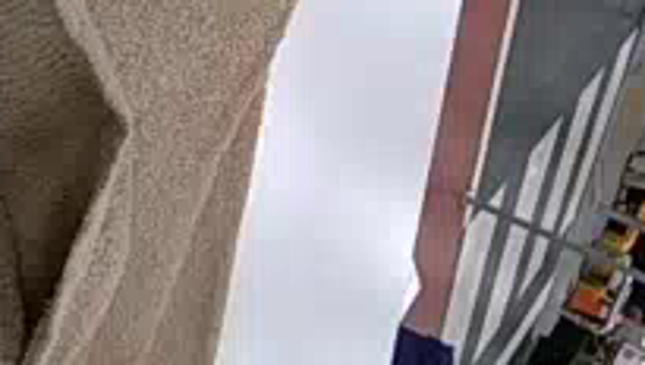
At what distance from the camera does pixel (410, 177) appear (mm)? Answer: 538 millimeters.
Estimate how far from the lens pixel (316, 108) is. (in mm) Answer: 385 millimeters.
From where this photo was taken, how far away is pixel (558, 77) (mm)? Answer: 4425 millimeters.
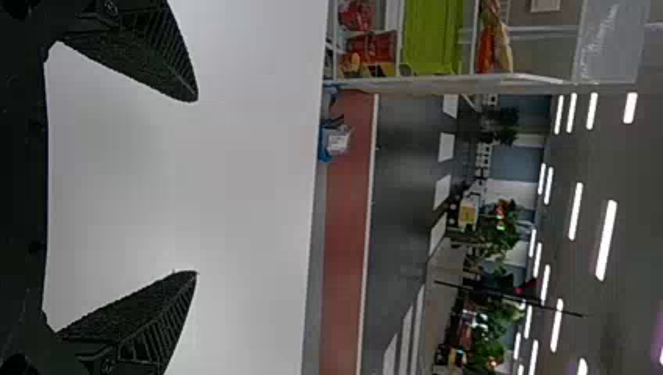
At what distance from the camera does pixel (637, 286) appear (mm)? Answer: 4017 millimeters.
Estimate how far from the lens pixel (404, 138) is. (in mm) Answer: 4149 millimeters.
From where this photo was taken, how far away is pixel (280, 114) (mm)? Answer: 418 millimeters.
